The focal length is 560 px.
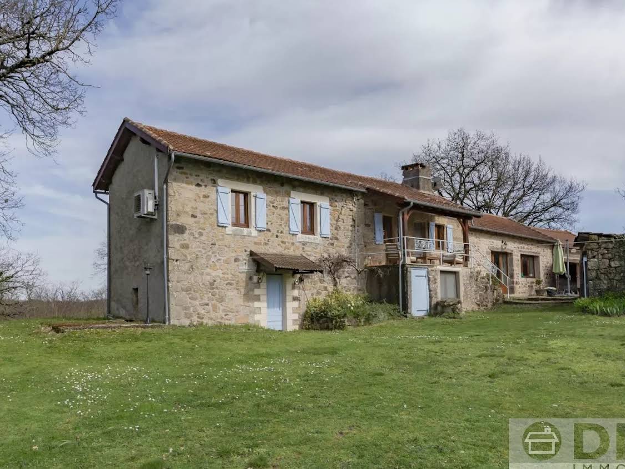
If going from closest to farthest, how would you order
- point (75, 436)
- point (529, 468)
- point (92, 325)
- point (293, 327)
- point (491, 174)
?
1. point (529, 468)
2. point (75, 436)
3. point (92, 325)
4. point (293, 327)
5. point (491, 174)

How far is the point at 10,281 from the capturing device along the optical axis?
12.2 meters

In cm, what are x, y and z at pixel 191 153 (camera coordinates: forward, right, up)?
(1494, -320, 215)

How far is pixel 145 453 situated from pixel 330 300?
41.0 feet

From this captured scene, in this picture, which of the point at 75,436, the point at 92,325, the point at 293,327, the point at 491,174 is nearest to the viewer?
the point at 75,436

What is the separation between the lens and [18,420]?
6.72 metres

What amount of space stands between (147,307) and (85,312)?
10.5 metres

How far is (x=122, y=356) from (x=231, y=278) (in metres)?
5.43

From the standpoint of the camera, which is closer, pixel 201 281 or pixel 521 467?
pixel 521 467

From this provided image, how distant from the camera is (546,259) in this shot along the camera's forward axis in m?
29.5

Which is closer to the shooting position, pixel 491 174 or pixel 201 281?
pixel 201 281

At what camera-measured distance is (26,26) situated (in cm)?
1195

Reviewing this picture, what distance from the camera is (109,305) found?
17.6 meters

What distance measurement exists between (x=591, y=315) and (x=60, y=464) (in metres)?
16.1

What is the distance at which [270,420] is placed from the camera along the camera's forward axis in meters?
6.40

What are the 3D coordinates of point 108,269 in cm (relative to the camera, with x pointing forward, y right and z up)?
(1791, -645, -111)

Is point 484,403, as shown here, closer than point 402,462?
No

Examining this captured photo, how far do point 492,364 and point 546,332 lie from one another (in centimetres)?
483

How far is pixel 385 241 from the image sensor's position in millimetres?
21241

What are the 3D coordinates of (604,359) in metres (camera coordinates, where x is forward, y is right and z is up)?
(9.73, 5.16, -2.21)

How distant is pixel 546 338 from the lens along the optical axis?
40.6 feet

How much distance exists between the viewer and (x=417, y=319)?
1873 centimetres

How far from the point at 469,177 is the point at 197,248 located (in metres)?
23.9
